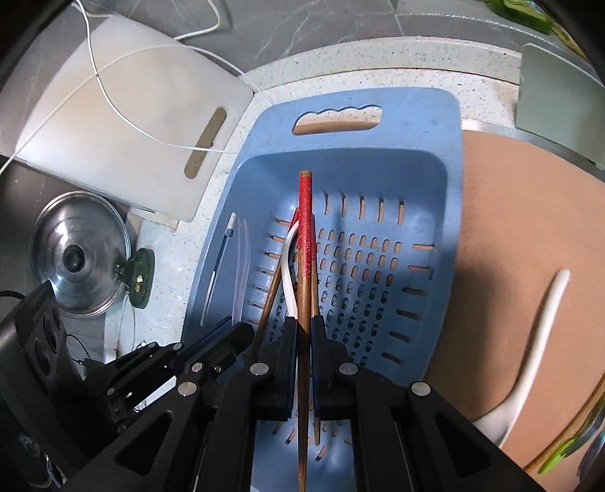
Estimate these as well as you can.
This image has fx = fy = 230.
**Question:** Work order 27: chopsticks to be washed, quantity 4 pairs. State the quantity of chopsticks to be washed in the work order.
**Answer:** 4 pairs

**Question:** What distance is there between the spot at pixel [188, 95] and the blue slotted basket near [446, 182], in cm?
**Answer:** It comes to 38.8 centimeters.

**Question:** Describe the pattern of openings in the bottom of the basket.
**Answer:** Rows of elongated slots

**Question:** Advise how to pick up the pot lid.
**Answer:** Grip it by the black knob in the center and lift it straight up.

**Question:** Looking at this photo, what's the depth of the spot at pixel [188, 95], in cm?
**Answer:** Around 27.3 centimeters.

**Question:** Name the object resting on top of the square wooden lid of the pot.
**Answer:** The lid is round, metal and glass, not square wood

